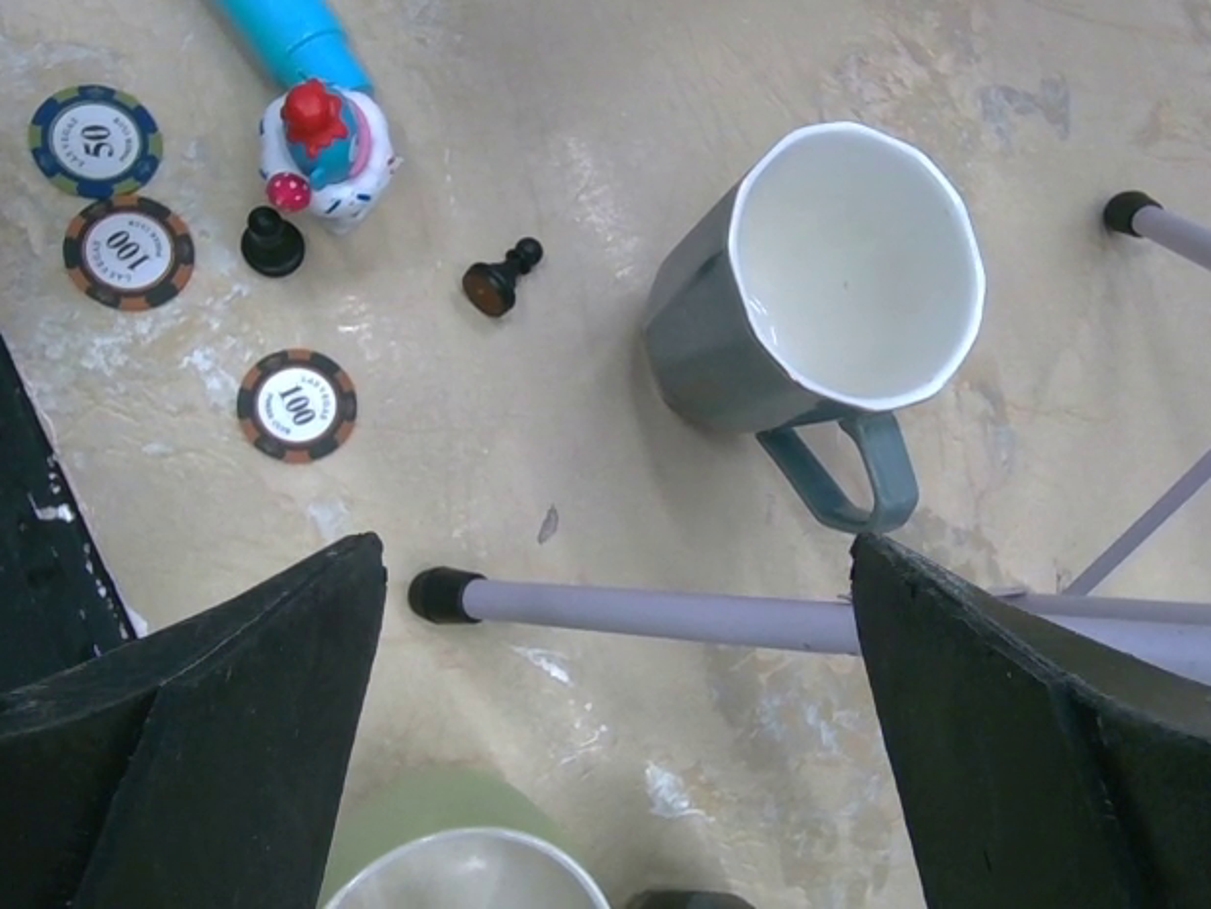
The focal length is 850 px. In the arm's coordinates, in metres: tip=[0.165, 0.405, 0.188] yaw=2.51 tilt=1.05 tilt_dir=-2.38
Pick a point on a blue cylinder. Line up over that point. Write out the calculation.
Blue cylinder: pixel (304, 57)
Where the gripper would land: (497, 617)
Offset right in the image ≈ -0.072 m
Offset up in the image ≈ 0.184 m
Image right, in the arm's axes = (cos(yaw), sin(yaw)) = (cos(2.51), sin(2.51)) = (-0.807, 0.590)
Image up, in the arm's axes = (-sin(yaw), cos(yaw)) = (-0.590, -0.807)
Move = offset right × image right + offset up × image up = -0.072 × (-0.807, 0.590) + 0.184 × (-0.590, -0.807) = (-0.050, -0.191) m
Target = tip + move = (0.165, 0.405) + (-0.050, -0.191) = (0.115, 0.214) m
Distance to move = √((-0.050)² + (-0.191)²) = 0.197 m
Lined up to begin with (within 0.02 m)? 0.197 ≥ 0.02, so no
